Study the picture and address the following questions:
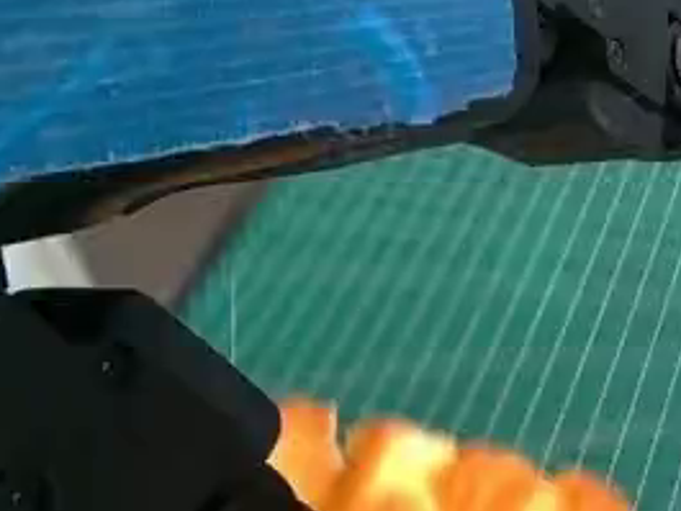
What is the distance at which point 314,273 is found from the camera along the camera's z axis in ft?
1.165

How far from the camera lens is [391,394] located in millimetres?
314

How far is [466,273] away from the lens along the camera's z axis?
0.344 meters

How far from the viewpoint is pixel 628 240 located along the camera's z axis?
1.122 ft

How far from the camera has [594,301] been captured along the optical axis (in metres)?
0.325

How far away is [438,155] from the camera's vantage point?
1.269ft

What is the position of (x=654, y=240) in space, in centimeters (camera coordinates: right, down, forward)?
(10.9, -0.6, 34.0)

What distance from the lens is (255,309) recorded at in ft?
1.143

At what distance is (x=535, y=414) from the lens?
299 millimetres

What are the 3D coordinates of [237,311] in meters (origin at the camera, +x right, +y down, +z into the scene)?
(-0.033, 0.019, 0.349)

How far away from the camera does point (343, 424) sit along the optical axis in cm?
31.0
